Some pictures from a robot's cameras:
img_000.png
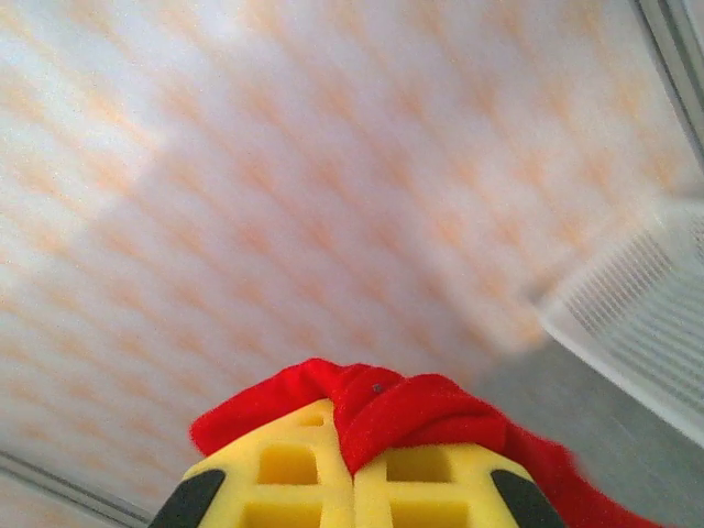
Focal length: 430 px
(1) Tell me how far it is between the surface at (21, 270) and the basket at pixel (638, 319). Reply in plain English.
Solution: roughly 90.8 cm
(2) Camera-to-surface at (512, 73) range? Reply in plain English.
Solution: 53.2 cm, roughly.
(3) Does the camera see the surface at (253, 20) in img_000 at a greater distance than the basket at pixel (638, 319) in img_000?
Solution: no
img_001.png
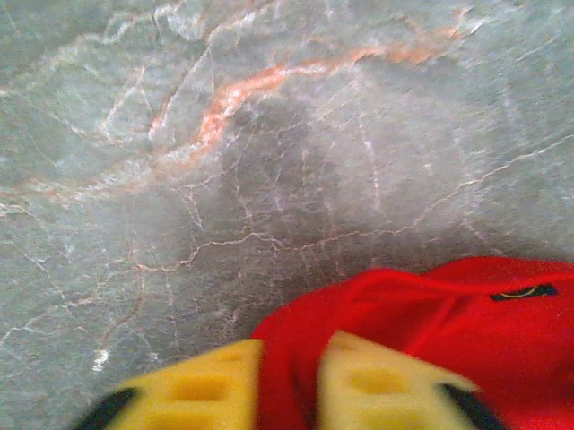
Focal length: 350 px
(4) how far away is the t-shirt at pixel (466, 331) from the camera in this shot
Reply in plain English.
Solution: Approximately 11.0 cm.
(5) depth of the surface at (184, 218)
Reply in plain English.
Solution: Somewhere near 10.9 cm.
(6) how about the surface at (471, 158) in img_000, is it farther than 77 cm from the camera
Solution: no
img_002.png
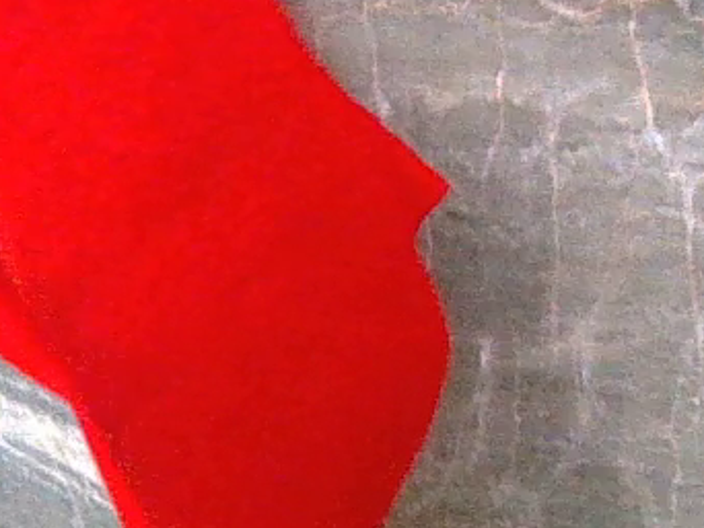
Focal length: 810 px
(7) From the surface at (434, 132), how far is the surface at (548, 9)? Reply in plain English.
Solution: They're about 2.1 cm apart.
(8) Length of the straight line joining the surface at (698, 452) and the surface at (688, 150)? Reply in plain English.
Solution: Just about 4.0 cm.
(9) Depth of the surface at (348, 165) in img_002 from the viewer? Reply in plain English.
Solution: 10.0 cm, roughly.
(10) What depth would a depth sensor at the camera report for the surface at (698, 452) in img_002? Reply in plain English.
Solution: 10.8 cm.
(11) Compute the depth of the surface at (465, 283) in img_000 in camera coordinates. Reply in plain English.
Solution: Looks like 67.3 cm.
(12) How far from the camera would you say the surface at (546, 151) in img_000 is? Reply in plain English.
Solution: It's roughly 58.1 cm from the lens.
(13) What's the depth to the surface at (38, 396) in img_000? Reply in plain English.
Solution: That's 73.0 cm.
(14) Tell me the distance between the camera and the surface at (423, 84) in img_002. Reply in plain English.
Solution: The depth is 10.9 cm.
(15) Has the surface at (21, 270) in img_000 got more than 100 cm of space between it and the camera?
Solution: no
